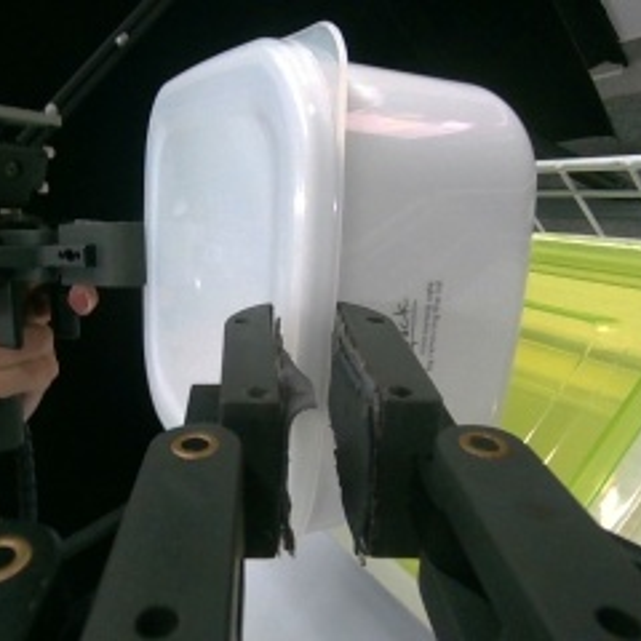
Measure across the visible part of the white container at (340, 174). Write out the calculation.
Real span ≈ 12.4 cm
Opposite edges: (148, 277), (524, 277)
Span in pixels = 524 - 148 = 376 px
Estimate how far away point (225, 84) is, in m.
0.147
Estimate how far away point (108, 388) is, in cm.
123.4
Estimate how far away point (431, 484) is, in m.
0.073
